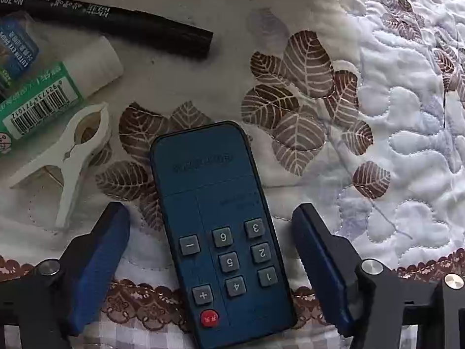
width of the blue remote control (mm) ... 38
depth of the blue remote control (mm) ... 108
